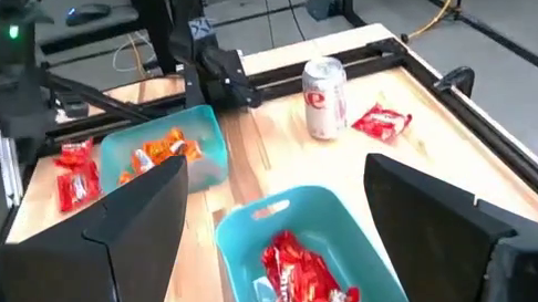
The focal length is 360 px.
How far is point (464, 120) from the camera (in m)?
0.558
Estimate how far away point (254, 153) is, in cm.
59.0
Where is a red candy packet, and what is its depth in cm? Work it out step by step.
Pixel: (381, 123)
Edges: (364, 114), (402, 130)
Span in pixels = sqrt((402 - 364)**2 + (130 - 114)**2) = 41 px
Real span ~ 6.6 cm
Distance = focal length * real span / span in pixels = 360 * 6.6 / 41 = 58.0 cm
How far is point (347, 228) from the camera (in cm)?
39.0
